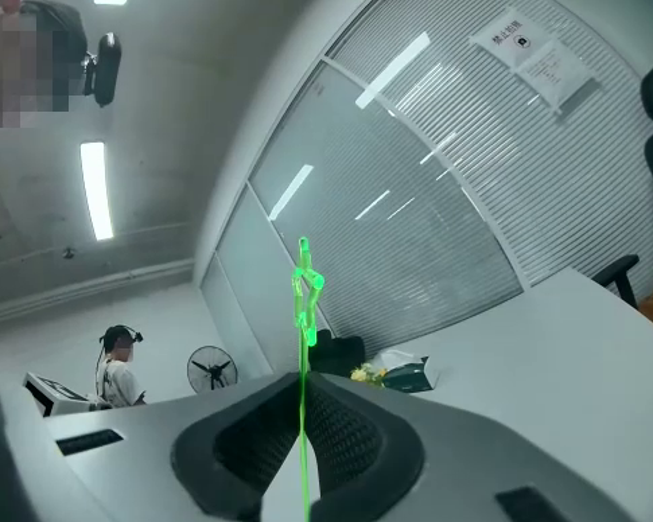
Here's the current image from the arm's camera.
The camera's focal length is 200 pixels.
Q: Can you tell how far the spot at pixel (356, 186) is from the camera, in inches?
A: 41.6 inches
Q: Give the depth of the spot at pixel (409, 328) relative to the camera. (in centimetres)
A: 99.9 centimetres
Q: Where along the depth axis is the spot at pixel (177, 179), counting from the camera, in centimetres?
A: 218.5 centimetres
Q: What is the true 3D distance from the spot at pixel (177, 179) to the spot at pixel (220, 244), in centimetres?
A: 117.9 centimetres
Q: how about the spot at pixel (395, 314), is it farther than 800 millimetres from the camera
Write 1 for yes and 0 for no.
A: 1
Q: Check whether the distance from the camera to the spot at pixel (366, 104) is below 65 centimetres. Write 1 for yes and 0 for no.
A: 0
